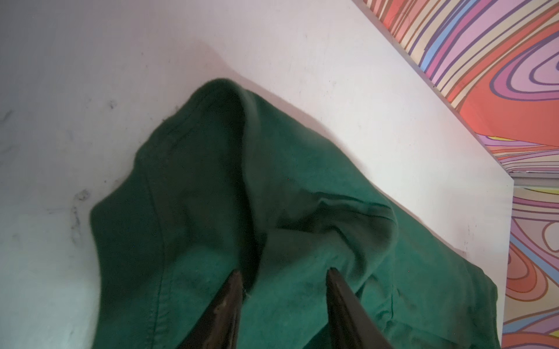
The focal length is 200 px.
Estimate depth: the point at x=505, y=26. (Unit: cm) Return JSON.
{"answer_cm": 21.0}

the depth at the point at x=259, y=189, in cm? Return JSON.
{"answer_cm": 12.5}

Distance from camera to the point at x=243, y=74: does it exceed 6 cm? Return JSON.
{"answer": true}

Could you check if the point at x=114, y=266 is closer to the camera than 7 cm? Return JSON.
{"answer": false}

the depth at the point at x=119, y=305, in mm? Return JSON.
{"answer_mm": 93}

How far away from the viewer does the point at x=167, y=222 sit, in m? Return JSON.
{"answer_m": 0.101}

